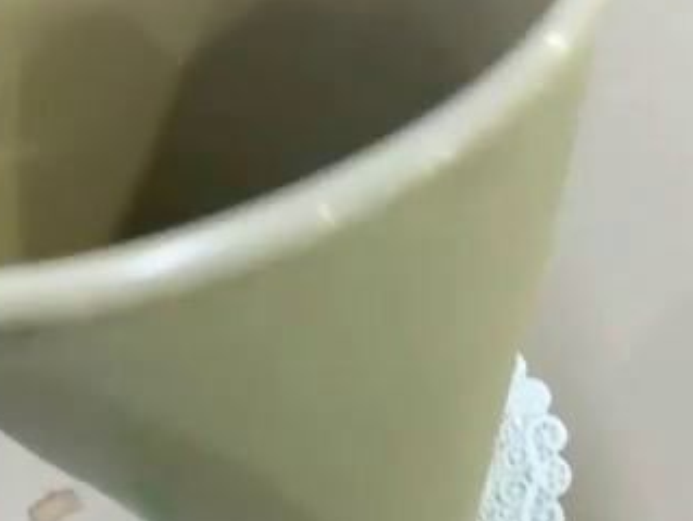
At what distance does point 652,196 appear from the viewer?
240mm

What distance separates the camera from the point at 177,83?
0.126 metres

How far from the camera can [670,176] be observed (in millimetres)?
243

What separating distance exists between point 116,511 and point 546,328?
0.426 ft

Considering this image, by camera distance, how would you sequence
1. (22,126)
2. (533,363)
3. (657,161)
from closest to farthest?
(22,126) → (533,363) → (657,161)

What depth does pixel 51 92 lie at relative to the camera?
11.1cm

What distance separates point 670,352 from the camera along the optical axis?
206 mm

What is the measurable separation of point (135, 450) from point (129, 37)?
0.233 feet

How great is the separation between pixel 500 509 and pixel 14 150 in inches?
5.57

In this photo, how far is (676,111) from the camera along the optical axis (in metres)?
0.261

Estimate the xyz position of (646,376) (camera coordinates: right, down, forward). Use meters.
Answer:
(0.082, 0.030, 0.203)

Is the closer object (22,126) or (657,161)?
(22,126)

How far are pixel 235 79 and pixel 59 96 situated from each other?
30mm

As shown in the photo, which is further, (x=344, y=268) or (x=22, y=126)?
(x=22, y=126)

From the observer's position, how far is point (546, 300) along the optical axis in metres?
0.221

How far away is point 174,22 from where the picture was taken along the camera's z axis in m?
0.119

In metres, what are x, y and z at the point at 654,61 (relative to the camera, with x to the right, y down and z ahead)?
(0.116, -0.078, 0.277)
